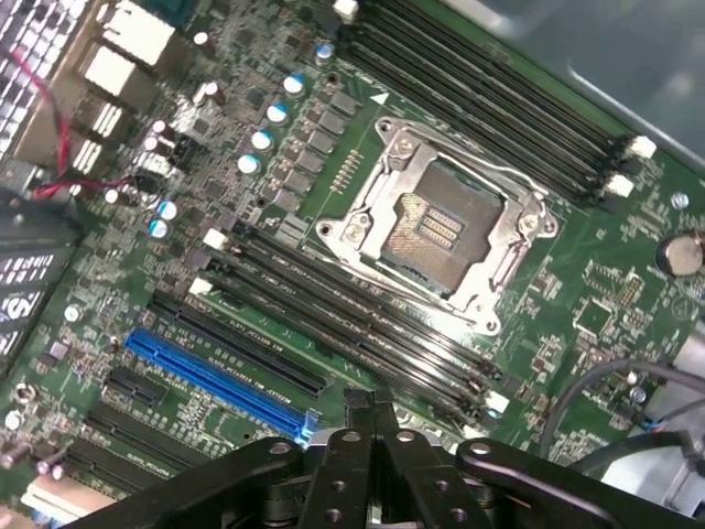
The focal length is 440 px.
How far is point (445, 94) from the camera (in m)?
0.204
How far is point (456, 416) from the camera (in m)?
0.213
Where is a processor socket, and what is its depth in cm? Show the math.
Pixel: (442, 225)
Endpoints: (363, 186), (519, 263)
Span in the image = √((519 − 363)² + (263 − 186)²) = 174 px
Actual span ≈ 8.4 cm
Depth = focal length × actual span ÷ span in the image = 440 × 8.4 ÷ 174 = 21.2 cm
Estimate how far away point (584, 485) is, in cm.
8.6
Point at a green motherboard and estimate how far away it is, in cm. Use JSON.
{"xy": [588, 300], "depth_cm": 22.0}
